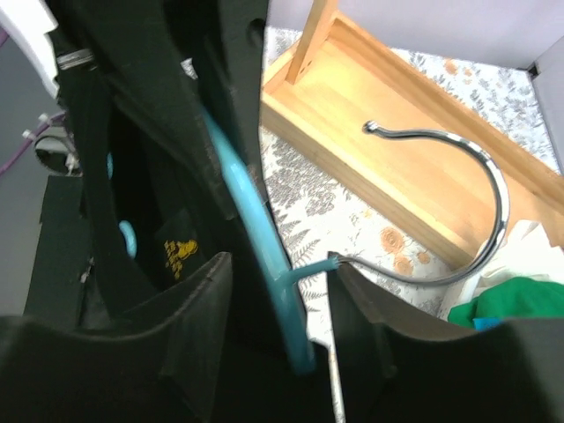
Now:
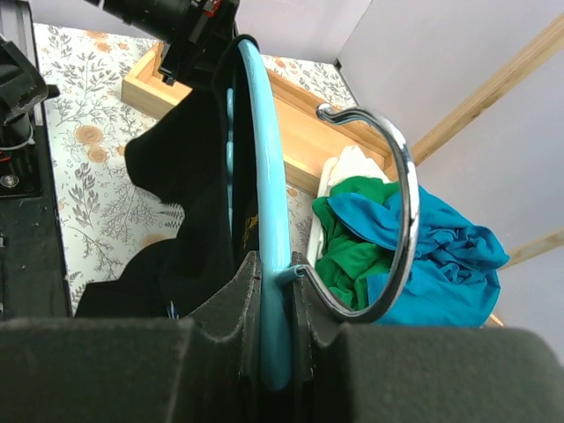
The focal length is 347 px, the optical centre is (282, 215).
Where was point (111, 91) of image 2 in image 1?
hidden
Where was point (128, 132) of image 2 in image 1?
hidden
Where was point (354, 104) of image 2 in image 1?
[544, 135]
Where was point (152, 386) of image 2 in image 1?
on the gripper
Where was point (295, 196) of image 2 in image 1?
[427, 263]
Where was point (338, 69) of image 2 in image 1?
[533, 77]
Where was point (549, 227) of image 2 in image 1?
out of view
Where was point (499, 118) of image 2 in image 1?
out of view
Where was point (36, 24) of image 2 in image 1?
hidden
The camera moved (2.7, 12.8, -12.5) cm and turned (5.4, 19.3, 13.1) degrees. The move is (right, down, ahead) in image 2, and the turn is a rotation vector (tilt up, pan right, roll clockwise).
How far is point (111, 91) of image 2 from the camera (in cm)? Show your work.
Match in image 1: hidden, so can't triangulate
Depth: about 61.1 cm
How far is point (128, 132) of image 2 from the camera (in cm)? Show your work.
Match in image 1: hidden, so can't triangulate
Depth: about 58.2 cm
